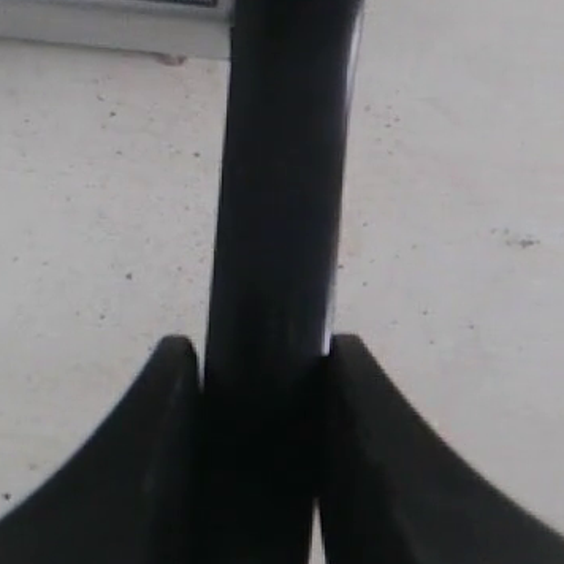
How far is the blade at pixel <278, 154> from where the picture was taken?
10.4 cm
For the blade at pixel <278, 154>, give the up-or-down offset from the gripper's boresight in the wrist image.
up: 3.9 cm
Find the left/right offset of the blade at pixel <278, 154> relative to the tips of the gripper.
right: 0.3 cm
